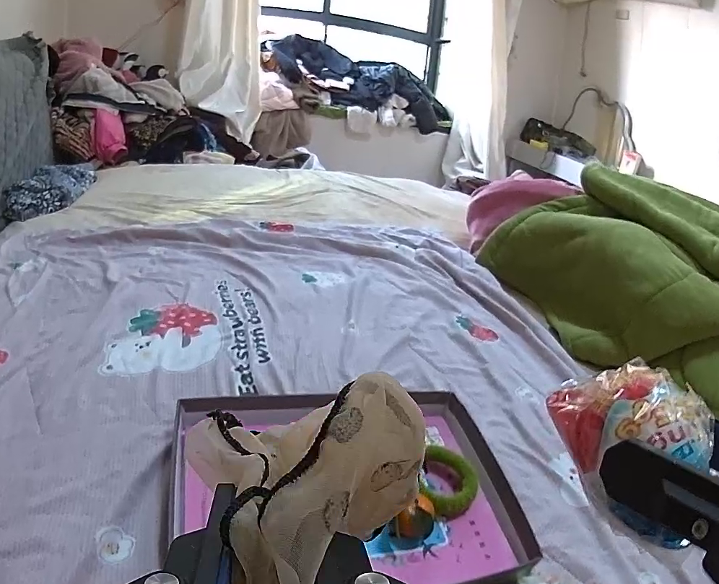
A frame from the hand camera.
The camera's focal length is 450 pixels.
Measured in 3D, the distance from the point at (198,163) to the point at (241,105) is 70 centimeters.
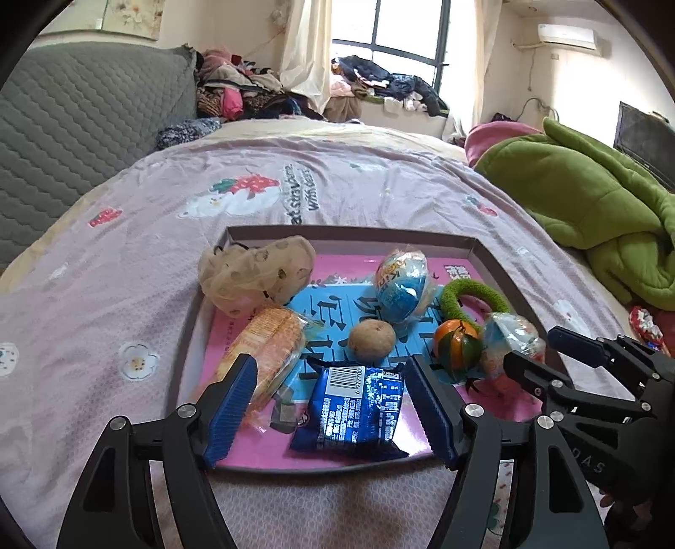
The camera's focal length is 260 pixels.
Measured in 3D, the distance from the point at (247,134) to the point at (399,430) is 110 centimeters.
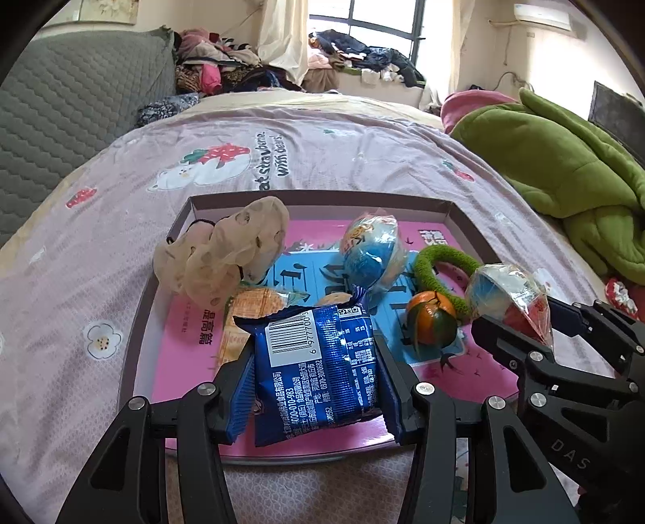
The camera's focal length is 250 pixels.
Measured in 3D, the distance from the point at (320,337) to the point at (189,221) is 19 centimeters.
